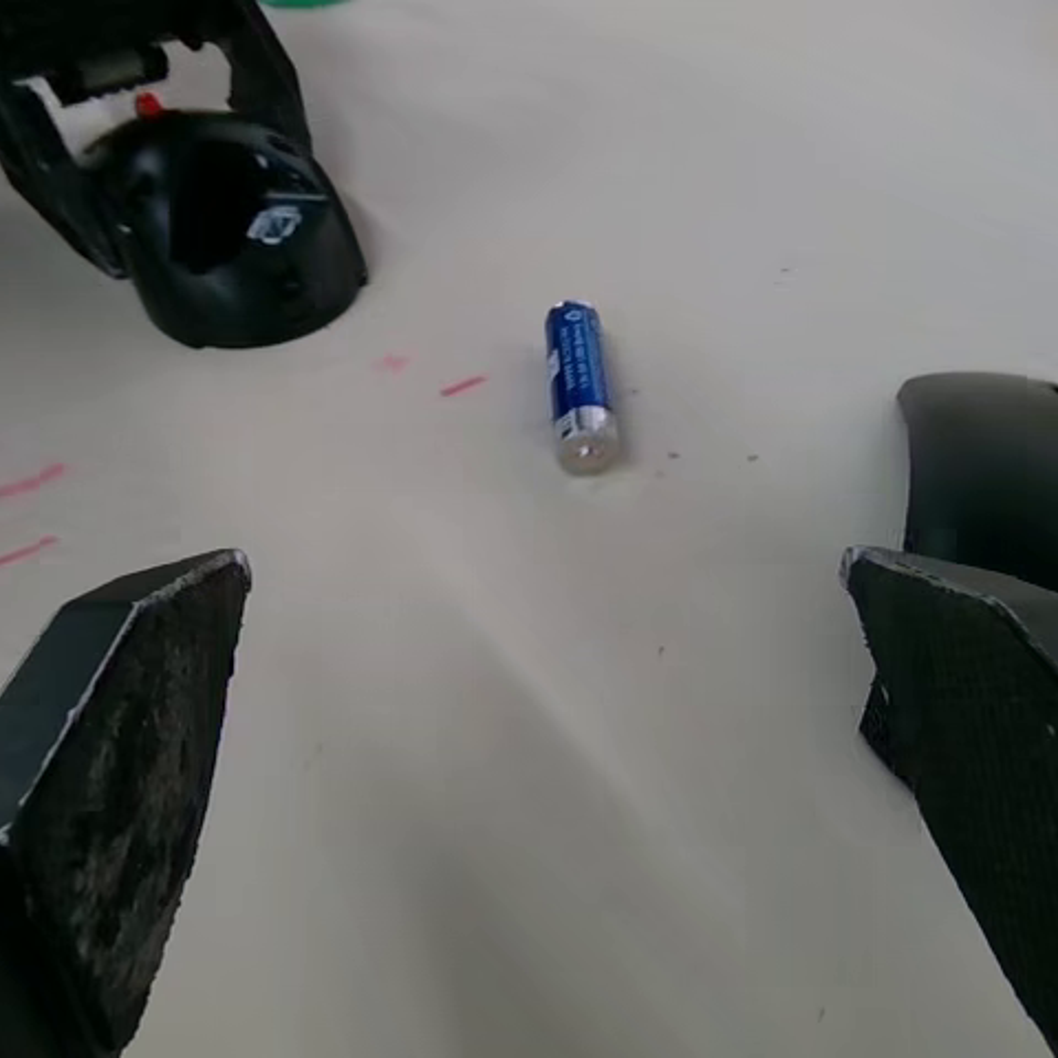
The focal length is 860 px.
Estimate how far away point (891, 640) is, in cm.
9.3
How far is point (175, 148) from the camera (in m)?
0.225
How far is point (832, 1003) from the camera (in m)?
0.107
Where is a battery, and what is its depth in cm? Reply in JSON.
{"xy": [583, 413], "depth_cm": 18.2}
